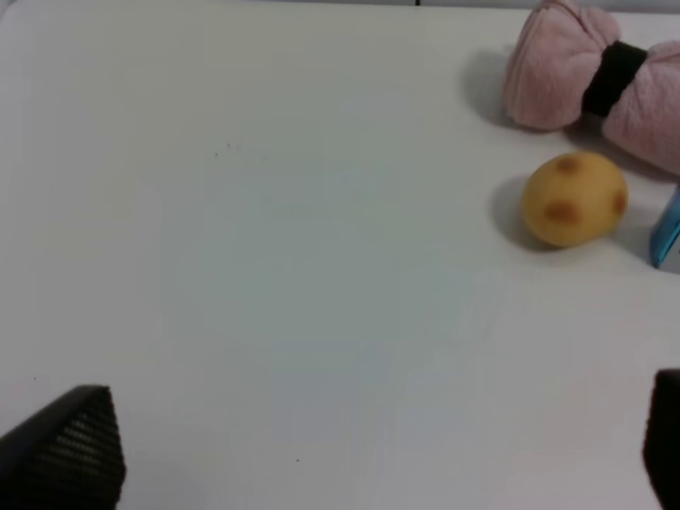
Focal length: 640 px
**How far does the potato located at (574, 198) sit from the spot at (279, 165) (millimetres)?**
roughly 217 millimeters

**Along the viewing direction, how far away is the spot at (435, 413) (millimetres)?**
roughly 378 millimeters

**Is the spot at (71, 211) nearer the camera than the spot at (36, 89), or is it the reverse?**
the spot at (71, 211)

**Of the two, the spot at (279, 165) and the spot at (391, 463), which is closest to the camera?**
the spot at (391, 463)

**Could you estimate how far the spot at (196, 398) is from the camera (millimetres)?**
roughly 384 millimeters

